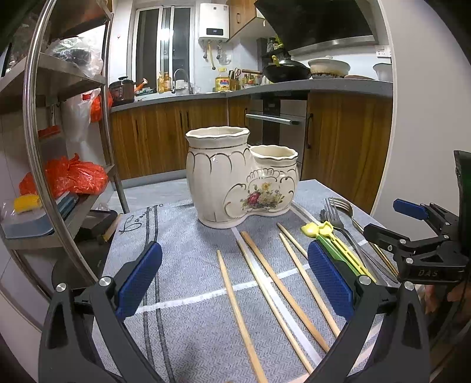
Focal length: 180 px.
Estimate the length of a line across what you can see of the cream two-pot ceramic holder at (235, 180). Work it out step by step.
Real size ≈ 16.2 cm
Opposite edges: (186, 179), (298, 173)
Size in the image = √((298 − 186)² + (179 − 173)²) = 112 px
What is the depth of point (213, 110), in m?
1.53
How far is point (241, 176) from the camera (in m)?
0.23
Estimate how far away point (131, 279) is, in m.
0.07
